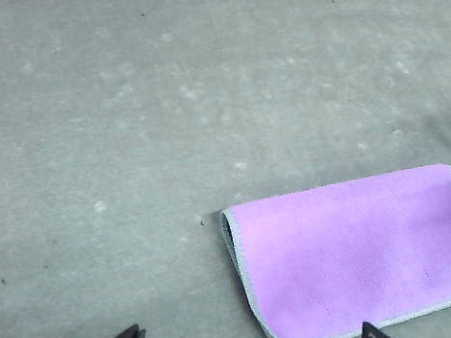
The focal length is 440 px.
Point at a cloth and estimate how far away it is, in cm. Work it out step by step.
Position in the image: (389, 248)
Opposite edges: (339, 183), (385, 324)
Size in the image = sqrt((385 - 339)**2 + (324 - 183)**2) = 148 px
Physical size ~ 12.4 cm
Distance = focal length * physical size / size in the image = 440 * 12.4 / 148 = 36.9 cm
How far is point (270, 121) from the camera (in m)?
0.427
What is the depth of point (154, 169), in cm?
37.5
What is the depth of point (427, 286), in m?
0.375
